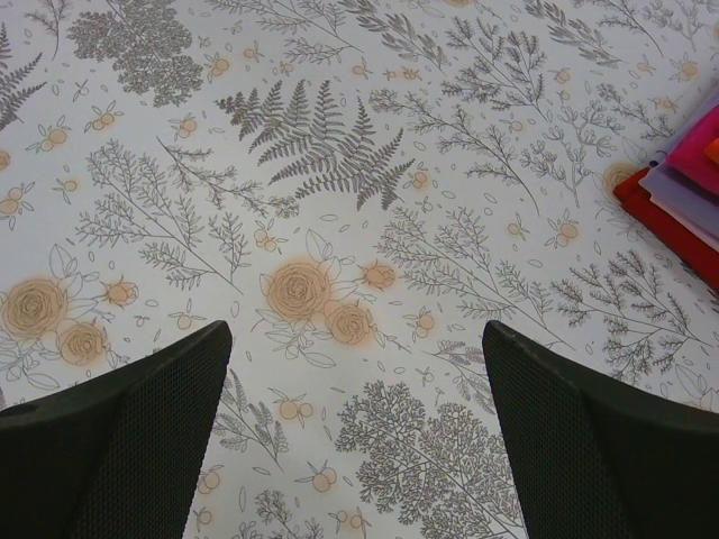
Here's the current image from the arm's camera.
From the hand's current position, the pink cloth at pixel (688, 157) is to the right.
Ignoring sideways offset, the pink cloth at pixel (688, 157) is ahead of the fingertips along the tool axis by 14.8cm.
